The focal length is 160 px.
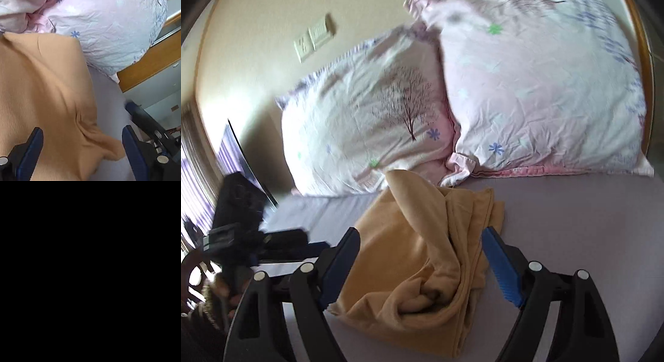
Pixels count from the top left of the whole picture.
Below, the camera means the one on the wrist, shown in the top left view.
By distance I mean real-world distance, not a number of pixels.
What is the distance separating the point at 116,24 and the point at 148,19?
0.131m

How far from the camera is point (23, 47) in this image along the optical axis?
210 mm

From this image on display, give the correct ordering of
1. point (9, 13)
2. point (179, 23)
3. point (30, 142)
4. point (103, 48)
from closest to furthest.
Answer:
point (30, 142) < point (9, 13) < point (103, 48) < point (179, 23)

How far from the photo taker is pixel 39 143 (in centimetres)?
10.5

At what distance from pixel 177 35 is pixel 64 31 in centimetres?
172.5

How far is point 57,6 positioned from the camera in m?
0.309

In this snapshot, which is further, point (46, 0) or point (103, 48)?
point (103, 48)

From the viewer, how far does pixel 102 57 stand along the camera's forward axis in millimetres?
491

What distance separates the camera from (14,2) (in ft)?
0.676

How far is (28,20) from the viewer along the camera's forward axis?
0.936ft

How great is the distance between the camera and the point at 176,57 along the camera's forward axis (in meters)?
1.593

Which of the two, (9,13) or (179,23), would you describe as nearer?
(9,13)

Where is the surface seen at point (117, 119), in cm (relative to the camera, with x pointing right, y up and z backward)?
(8.8, -9.6, -50.7)

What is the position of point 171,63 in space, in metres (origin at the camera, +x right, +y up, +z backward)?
(0.927, 0.311, -1.621)

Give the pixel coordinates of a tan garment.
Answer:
(30, 97)

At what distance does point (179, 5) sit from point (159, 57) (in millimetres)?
1095

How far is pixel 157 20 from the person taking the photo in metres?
0.467

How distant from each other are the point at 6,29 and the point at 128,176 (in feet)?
1.463
